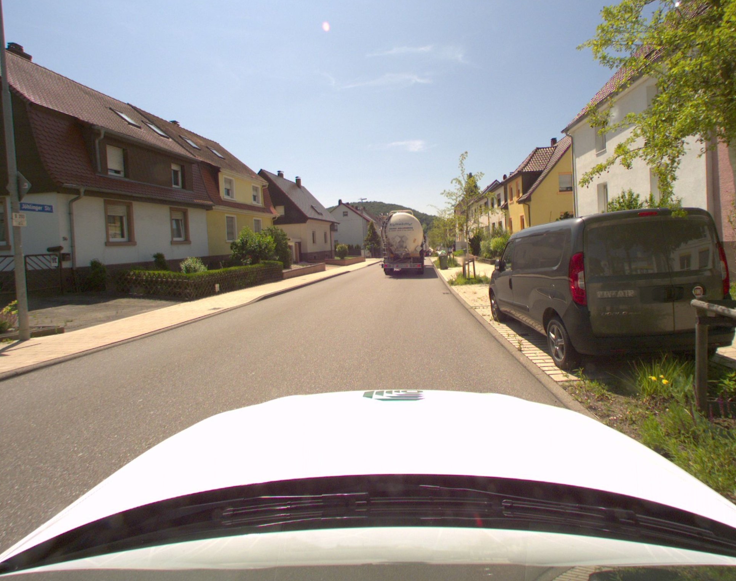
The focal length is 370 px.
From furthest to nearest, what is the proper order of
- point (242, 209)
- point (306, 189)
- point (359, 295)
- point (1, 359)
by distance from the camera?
point (306, 189), point (242, 209), point (359, 295), point (1, 359)

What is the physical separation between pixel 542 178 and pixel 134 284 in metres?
25.0

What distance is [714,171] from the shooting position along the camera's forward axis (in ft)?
30.5

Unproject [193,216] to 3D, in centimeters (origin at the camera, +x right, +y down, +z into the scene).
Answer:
(-923, -394, 1989)

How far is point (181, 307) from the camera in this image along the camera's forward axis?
11.3 metres

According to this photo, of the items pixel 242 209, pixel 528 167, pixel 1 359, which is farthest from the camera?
pixel 528 167

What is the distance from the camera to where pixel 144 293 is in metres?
13.1

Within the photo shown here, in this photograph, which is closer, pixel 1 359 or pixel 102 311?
pixel 1 359

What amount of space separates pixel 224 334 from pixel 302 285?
954 centimetres

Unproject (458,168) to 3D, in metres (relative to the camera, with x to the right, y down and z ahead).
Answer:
(3.95, -5.22, 15.28)

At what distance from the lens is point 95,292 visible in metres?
13.3

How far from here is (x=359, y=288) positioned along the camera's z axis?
15832 mm

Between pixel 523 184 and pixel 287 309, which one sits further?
pixel 523 184

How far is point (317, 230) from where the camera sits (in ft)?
131

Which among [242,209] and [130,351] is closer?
[130,351]

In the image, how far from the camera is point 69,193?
42.1 ft

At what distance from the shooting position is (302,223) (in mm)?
36869

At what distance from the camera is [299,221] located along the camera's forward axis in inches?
1454

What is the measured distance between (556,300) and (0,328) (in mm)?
9784

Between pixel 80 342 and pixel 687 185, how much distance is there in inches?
607

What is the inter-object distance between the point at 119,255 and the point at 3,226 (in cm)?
365

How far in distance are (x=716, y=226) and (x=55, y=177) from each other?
659 inches

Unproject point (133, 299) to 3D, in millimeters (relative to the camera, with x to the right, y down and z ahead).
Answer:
(-7725, 235, 12796)
